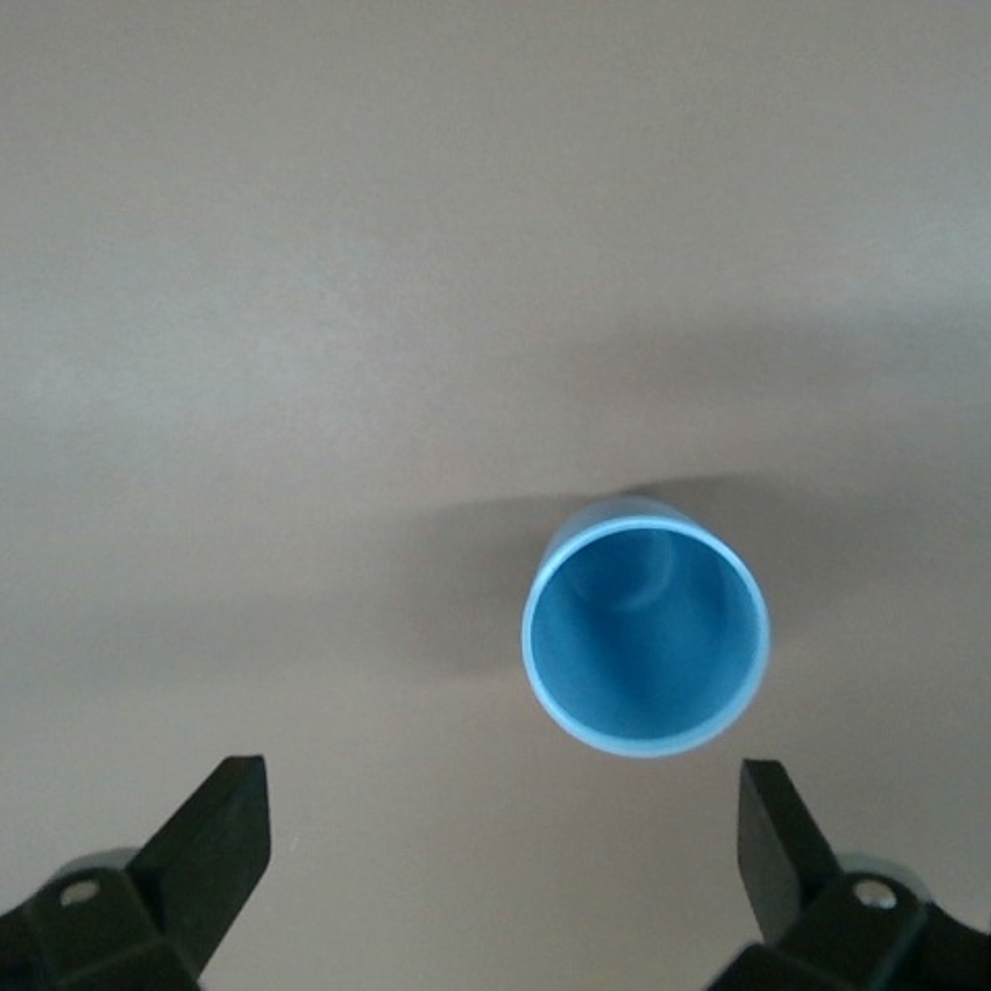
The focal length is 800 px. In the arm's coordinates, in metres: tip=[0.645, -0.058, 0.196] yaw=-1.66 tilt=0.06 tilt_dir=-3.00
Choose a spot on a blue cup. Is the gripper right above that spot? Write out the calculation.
Blue cup: at (645, 634)
Going straight down, the gripper lands at: (524, 587)
Offset right in the picture ≈ 0.050 m
Offset up in the picture ≈ -0.017 m
Picture right, in the arm's axes = (cos(yaw), sin(yaw)) = (cos(-1.66), sin(-1.66)) = (-0.089, -0.996)
Picture up, in the arm's axes = (-sin(yaw), cos(yaw)) = (0.996, -0.089)
Move = offset right * picture right + offset up * picture up = 0.050 * (-0.089, -0.996) + (-0.017) * (0.996, -0.089) = (-0.021, -0.048) m
New position = tip + move = (0.645, -0.058) + (-0.021, -0.048) = (0.624, -0.106) m
Distance to move = sqrt((-0.021)^2 + (-0.048)^2) = 0.052 m
Lined up (within 0.02 m)? 0.052 >= 0.02, so no
